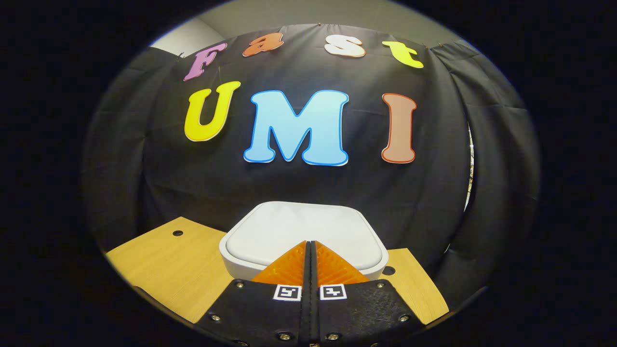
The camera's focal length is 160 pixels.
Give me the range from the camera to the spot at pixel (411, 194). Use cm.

roughly 51.4 cm

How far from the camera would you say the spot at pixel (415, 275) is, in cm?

roughly 33.7 cm

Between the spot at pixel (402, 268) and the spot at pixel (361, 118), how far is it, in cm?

roughly 63.9 cm

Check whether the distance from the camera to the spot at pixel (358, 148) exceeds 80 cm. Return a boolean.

false

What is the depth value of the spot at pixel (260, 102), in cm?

roughly 46.6 cm

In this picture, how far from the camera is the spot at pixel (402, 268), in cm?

roughly 40.4 cm

